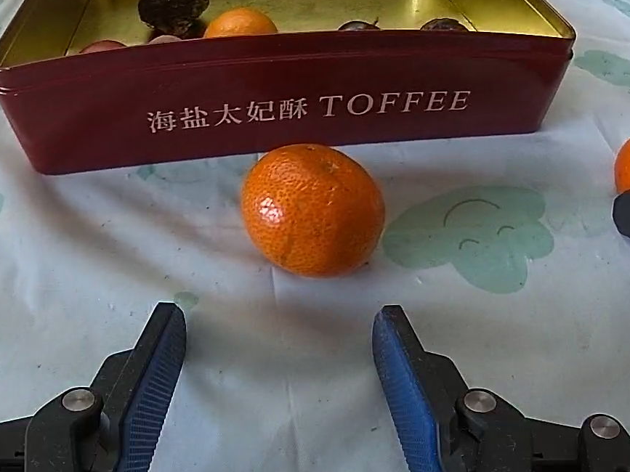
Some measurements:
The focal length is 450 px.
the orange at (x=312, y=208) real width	1.6 inches
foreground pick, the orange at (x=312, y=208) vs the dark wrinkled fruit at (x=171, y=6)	the orange
